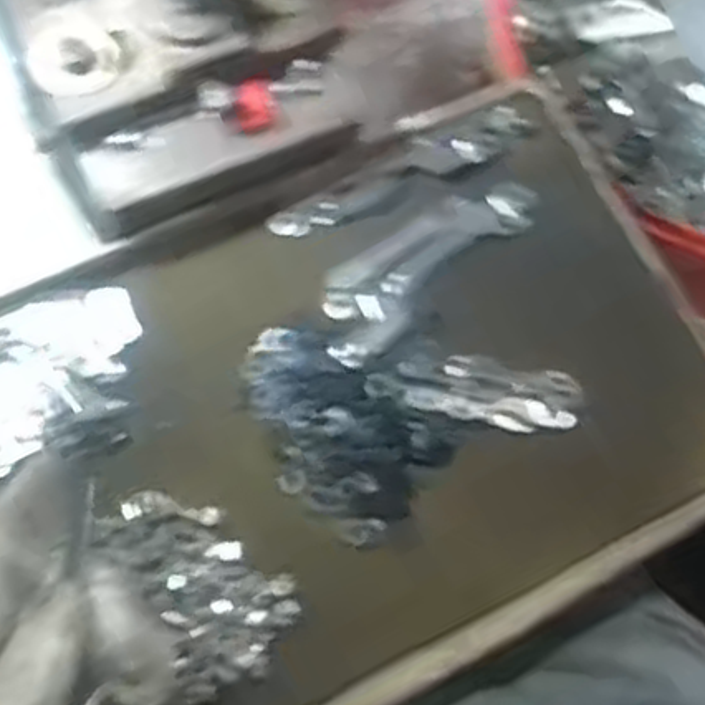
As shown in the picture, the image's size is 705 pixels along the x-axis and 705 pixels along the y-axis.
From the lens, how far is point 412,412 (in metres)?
0.451

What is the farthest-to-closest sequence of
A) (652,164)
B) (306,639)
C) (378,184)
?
(652,164) → (378,184) → (306,639)

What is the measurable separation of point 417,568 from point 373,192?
150mm

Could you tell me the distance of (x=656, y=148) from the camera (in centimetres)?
58.2

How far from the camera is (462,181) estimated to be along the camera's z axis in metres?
0.483

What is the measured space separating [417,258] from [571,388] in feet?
0.255

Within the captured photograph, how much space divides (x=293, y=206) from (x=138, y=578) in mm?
160

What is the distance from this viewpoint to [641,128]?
0.586 metres

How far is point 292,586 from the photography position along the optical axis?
1.398 feet

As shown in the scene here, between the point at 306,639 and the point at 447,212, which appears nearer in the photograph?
the point at 306,639

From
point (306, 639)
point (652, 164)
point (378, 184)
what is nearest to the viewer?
point (306, 639)

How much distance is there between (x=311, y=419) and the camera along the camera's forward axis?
0.446 m

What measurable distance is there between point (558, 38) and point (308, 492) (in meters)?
0.284

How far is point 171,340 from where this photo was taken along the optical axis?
45.4cm

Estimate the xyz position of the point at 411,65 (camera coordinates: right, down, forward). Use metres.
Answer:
(0.029, -0.145, 0.585)

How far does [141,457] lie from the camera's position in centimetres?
44.0

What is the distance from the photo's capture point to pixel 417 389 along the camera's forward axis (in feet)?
1.491

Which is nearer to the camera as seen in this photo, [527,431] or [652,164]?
[527,431]

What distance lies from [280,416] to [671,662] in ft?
0.759

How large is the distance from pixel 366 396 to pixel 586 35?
0.801 ft

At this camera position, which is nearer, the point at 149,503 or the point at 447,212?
the point at 149,503

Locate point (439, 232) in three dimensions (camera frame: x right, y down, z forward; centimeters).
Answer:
(3.5, -4.9, 48.0)

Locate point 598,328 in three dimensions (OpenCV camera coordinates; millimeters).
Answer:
(94, -10, 466)
